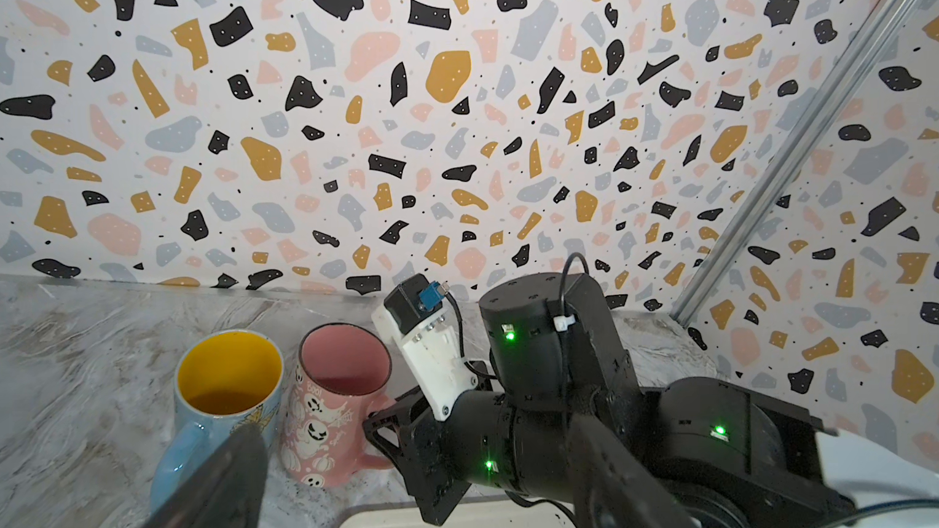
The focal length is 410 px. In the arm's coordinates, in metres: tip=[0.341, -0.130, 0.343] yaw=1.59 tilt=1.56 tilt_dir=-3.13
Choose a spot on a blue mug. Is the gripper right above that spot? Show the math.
Blue mug: pixel (225, 385)
Spot straight below the gripper: below the image
Error right in the image ≈ -0.111 m
Error up in the image ≈ 0.217 m
Image right, in the arm's axes = (cos(yaw), sin(yaw)) = (cos(1.59), sin(1.59)) = (-0.019, 1.000)
Image up, in the arm's axes = (-sin(yaw), cos(yaw)) = (-1.000, -0.019)
Move = error right · image right + error up · image up = -0.111 · (-0.019, 1.000) + 0.217 · (-1.000, -0.019) = (-0.215, -0.115) m
New position = tip + move = (0.341, -0.130) + (-0.215, -0.115) = (0.126, -0.245) m
Distance to move = √((-0.215)² + (-0.115)²) = 0.244 m
Lined up (within 0.02 m)? 0.244 ≥ 0.02, so no
